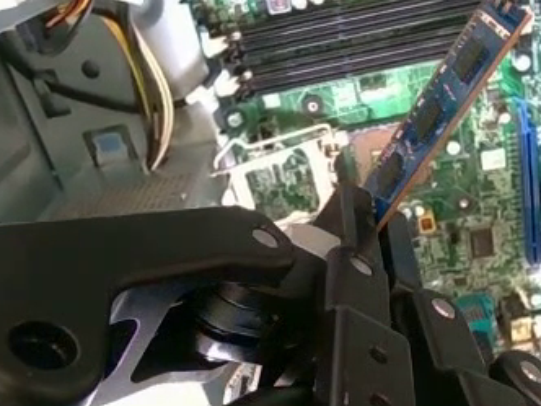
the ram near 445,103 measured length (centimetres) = 5.3
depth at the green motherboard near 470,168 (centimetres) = 37.0
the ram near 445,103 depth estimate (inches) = 5.8
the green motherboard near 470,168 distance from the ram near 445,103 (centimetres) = 22.9
